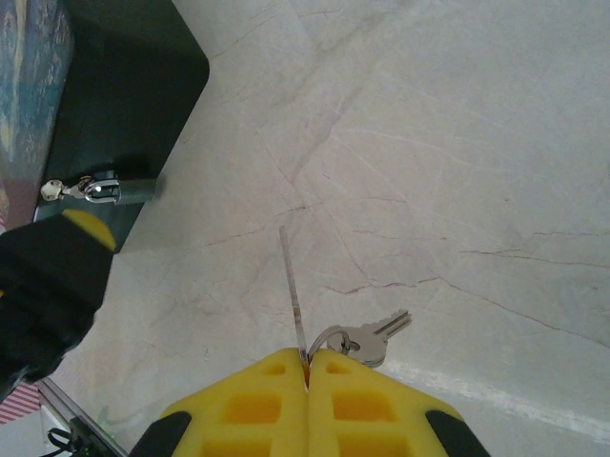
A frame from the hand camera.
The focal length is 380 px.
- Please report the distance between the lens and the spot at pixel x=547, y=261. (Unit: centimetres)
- Around 13.5cm.
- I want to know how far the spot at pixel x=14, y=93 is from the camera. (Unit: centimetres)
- 27.4cm or so.
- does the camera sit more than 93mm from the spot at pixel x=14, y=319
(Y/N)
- Y.
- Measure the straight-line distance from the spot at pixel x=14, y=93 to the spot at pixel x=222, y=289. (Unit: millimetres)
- Just about 211mm.
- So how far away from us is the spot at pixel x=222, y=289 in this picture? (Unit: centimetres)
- I'd estimate 27.1cm.
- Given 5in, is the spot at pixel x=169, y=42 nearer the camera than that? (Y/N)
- N.
